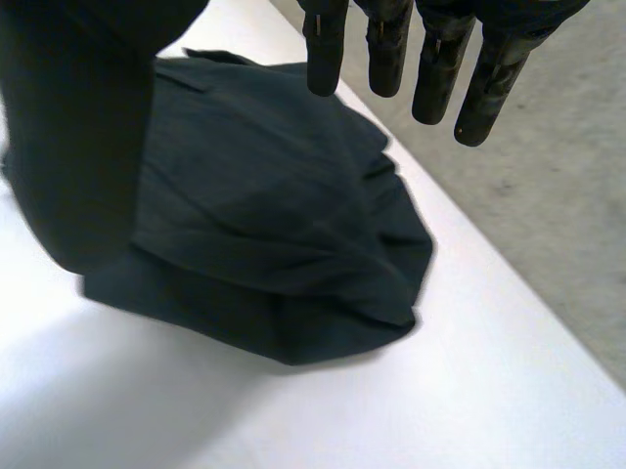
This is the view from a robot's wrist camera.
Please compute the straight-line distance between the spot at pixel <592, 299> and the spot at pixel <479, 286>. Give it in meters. Roughly 0.180 m in a straight line.
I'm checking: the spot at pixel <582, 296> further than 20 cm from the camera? yep
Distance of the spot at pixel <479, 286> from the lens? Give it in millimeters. The spot at pixel <479, 286> sits about 534 mm away.
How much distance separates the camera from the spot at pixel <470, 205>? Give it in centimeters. 63.4 cm.
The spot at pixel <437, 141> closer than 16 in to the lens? nope
